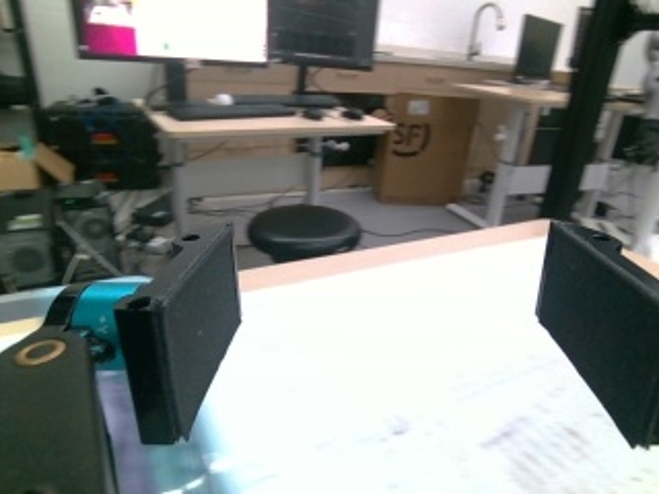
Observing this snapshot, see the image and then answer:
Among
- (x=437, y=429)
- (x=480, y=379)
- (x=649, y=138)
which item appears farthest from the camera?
(x=649, y=138)

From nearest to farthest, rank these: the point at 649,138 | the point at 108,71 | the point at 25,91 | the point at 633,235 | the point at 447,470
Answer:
the point at 447,470 → the point at 649,138 → the point at 633,235 → the point at 25,91 → the point at 108,71

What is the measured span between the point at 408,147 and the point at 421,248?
2.184 meters

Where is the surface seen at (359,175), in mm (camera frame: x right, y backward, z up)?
(199, -2945, 468)

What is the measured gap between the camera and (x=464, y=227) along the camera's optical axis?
2499 mm

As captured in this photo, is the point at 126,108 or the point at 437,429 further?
the point at 126,108

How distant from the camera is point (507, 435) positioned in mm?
300

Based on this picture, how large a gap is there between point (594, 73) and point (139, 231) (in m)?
1.892

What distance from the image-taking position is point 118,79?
2686 mm

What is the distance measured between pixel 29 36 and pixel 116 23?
1482 mm

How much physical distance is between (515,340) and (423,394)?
4.83 inches

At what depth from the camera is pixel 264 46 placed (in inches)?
64.32

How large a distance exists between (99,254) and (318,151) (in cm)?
94.6

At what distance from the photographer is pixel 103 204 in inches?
61.64

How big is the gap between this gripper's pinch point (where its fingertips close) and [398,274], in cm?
39.6

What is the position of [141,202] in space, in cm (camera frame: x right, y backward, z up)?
(-104.5, -253.1, 24.6)

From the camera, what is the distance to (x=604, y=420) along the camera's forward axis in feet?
1.033

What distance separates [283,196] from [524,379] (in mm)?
2387

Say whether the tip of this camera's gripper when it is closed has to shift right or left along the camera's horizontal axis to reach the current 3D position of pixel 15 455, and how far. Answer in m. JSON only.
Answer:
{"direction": "left", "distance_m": 0.049}

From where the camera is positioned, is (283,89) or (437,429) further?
(283,89)

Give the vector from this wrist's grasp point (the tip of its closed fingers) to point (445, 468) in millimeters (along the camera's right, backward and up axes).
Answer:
(57, -161, -130)

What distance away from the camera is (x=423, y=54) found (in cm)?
329.7

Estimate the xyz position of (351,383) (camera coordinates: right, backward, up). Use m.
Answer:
(0.017, -0.338, -0.104)

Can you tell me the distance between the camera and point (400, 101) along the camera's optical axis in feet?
8.294

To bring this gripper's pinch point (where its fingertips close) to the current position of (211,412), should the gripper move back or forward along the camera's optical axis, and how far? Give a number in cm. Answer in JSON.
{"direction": "forward", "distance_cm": 19.3}

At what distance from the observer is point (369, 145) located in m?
2.893
